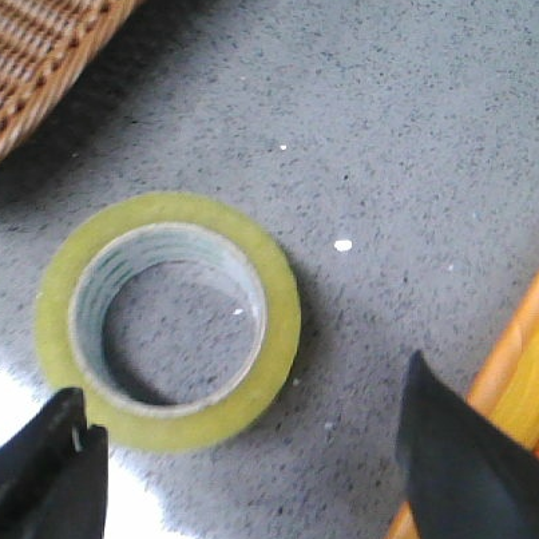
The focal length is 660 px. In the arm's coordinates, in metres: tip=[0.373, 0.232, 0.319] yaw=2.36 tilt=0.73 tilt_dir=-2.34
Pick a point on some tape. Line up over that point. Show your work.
Tape: pixel (146, 232)
Where the gripper would land: (258, 477)
Error right in the image ≈ -0.045 m
Error up in the image ≈ 0.099 m
Image right, in the arm's axes = (cos(yaw), sin(yaw)) = (cos(2.36), sin(2.36)) = (-0.710, 0.704)
Image up, in the arm's axes = (-sin(yaw), cos(yaw)) = (-0.704, -0.710)
Move = error right × image right + error up × image up = -0.045 × (-0.710, 0.704) + 0.099 × (-0.704, -0.710) = (-0.038, -0.102) m
Goal = tip + move = (0.373, 0.232) + (-0.038, -0.102) = (0.335, 0.130) m
Distance to move = √((-0.038)² + (-0.102)²) = 0.109 m
Lined up already (within 0.02 m)? 0.109 ≥ 0.02, so no
